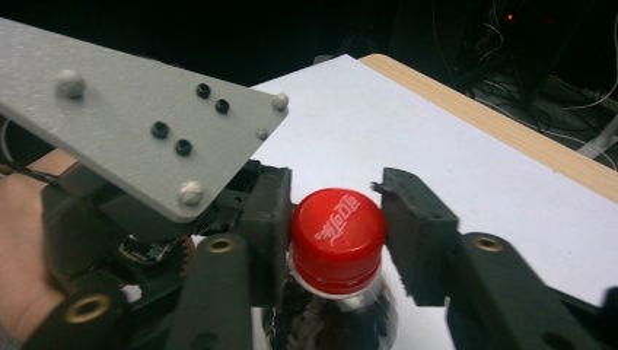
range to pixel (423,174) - 392 mm
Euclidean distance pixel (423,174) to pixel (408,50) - 1437 mm
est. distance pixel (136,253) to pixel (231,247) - 32 mm
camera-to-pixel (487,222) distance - 341 mm
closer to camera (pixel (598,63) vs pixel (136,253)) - pixel (136,253)
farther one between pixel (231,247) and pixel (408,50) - pixel (408,50)
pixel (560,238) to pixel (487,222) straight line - 71 mm
